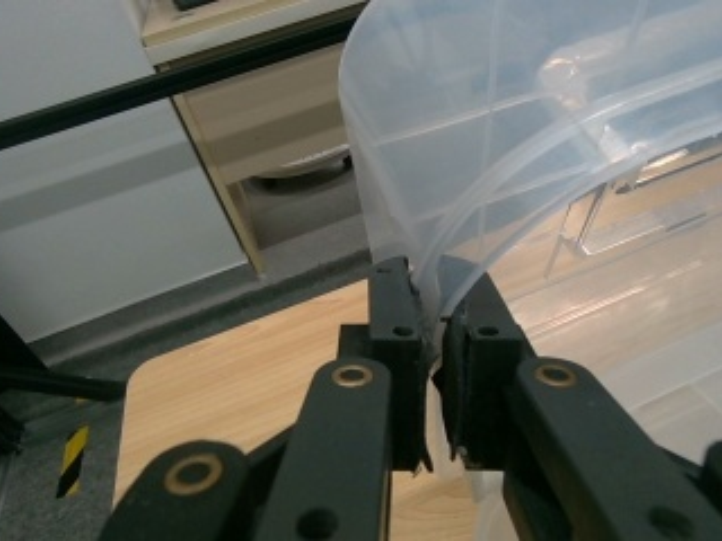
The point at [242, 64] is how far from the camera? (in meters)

around 0.931 m

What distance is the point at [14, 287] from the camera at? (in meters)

around 1.345 m

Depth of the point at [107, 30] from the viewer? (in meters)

around 1.095 m

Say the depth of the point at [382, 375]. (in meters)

around 0.073 m

